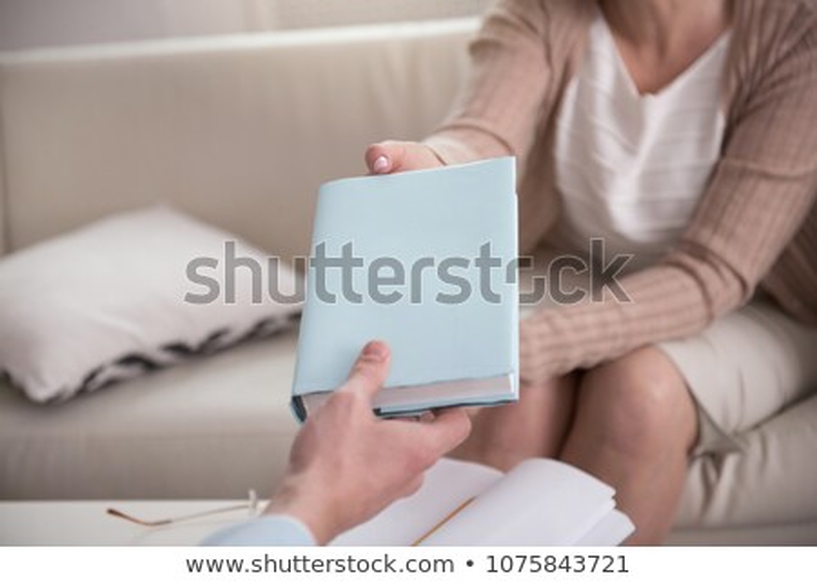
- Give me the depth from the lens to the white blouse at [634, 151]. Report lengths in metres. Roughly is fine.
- 2.1 metres
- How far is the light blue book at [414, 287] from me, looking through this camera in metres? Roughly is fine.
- 1.6 metres
